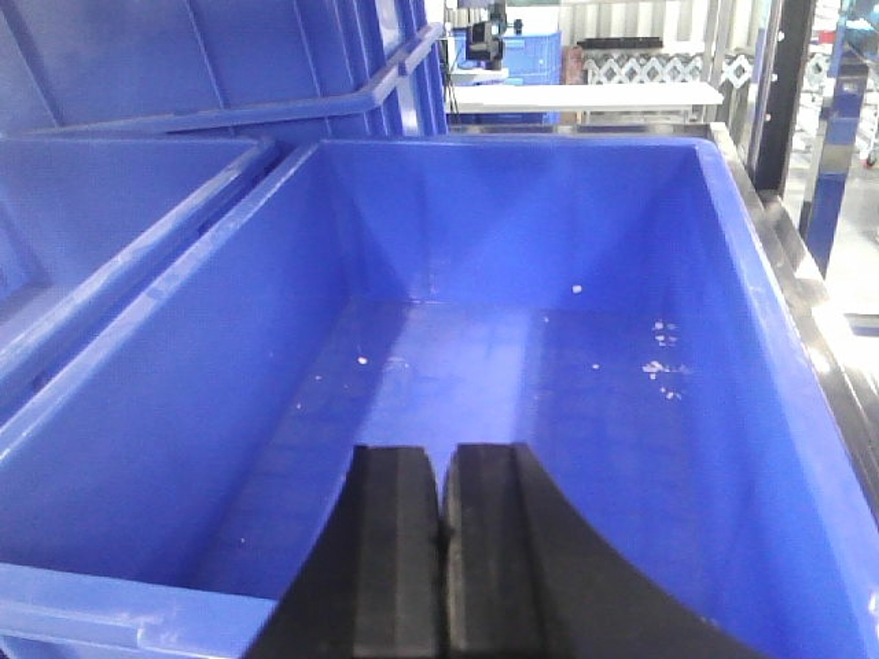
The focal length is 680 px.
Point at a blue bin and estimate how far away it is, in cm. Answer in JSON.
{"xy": [599, 321], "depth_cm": 63.2}
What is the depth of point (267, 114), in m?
0.63
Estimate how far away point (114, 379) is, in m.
0.36
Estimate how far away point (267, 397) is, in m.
0.52
